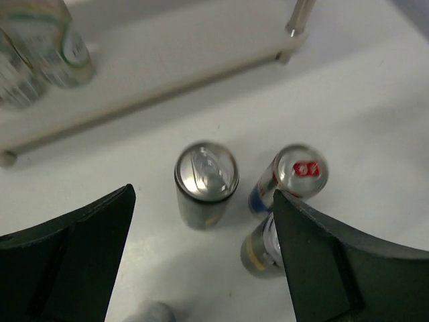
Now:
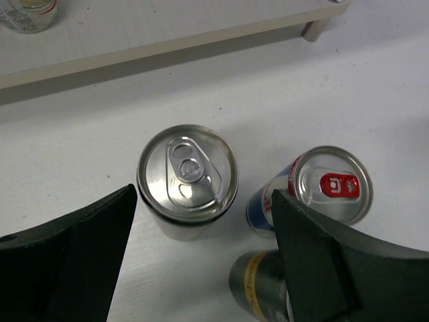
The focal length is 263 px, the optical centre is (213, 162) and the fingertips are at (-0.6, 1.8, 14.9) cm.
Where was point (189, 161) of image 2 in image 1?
[206, 164]
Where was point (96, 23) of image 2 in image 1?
[119, 75]
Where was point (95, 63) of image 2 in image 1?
[122, 105]
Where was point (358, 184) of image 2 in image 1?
[318, 166]
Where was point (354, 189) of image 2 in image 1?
[316, 170]
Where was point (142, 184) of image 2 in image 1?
[179, 182]
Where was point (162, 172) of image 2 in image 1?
[191, 173]
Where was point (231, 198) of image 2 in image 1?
[237, 182]
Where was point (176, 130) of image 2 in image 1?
[196, 145]
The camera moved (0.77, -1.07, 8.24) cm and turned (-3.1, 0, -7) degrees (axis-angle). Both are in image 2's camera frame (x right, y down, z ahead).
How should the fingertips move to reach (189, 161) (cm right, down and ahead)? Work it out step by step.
Match in image 1: (206, 164)
Lens distortion: small
With the camera's turn undone = (206, 164) rotated by (3.1, 0, 7) degrees = (207, 149)
Parallax in x = 207 - 189 = 18 px
Pixels from centre = 207 - 213 = -6 px
Depth = (focal length * move right - pixels from centre * move ahead) / parallax = (263 * 0.77 - (-6) * 8.24) / 18 = (202.51 - (-49.44)) / 18 = 251.95 / 18 = 14.0 cm
Right of the camera = (x - centre x) * depth / focal length = (189 - 213) * 14.0 / 263 = -1.3 cm
Down from the camera = (y - centre y) * depth / focal length = (161 - 162) * 14.0 / 263 = -0.1 cm
Offset = (right, down, depth) - fingertips = (-1.3, -0.1, 14.0) - (-0.6, 1.8, 14.9) = (-0.7, -1.9, -0.9) cm
Between the fingers? no
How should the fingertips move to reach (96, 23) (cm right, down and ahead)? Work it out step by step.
Match in image 1: (119, 75)
Lens distortion: small
With the camera's turn undone = (119, 75) rotated by (3.1, 0, 7) degrees = (129, 48)
Parallax in x = 129 - 96 = 33 px
Pixels from centre = 129 - 213 = -84 px
Depth = (focal length * move right - pixels from centre * move ahead) / parallax = (263 * 0.77 - (-84) * 8.24) / 33 = (202.51 - (-692.16)) / 33 = 894.67 / 33 = 27.1 cm
Right of the camera ≈ -12.2 cm
Down from the camera ≈ -14.6 cm
Offset = (right, down, depth) - fingertips = (-12.2, -14.6, 27.1) - (-0.6, 1.8, 14.9) = (-11.6, -16.4, 12.2) cm
Between the fingers? no
